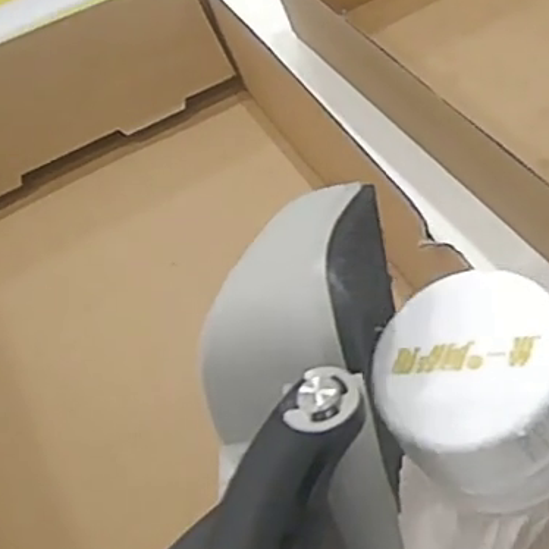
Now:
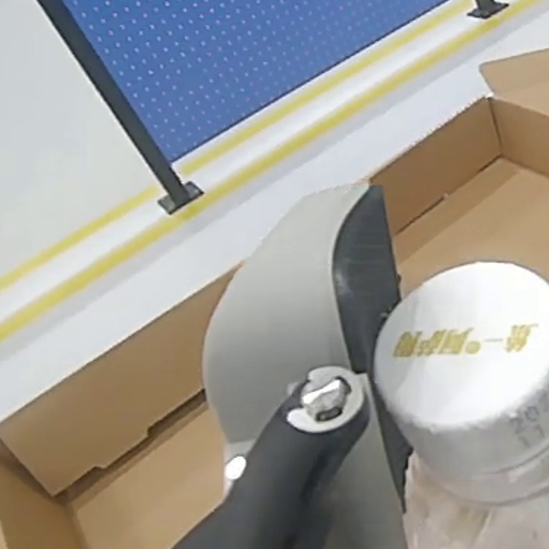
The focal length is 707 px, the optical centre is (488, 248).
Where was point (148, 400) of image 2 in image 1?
[28, 138]
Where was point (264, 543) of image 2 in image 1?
on the gripper
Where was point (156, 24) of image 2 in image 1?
out of view
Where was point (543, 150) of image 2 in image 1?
out of view
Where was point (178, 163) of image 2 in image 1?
out of view
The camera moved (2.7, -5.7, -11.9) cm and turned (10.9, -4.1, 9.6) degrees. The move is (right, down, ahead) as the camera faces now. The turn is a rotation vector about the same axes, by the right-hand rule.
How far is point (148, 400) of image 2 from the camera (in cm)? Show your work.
Same point in image 1: (28, 138)
Lens distortion: too large to triangulate
Depth ~ 50.6 cm
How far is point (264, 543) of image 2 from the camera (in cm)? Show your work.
Same point in image 1: it moves with the camera, so can't triangulate
Depth ~ 7.8 cm
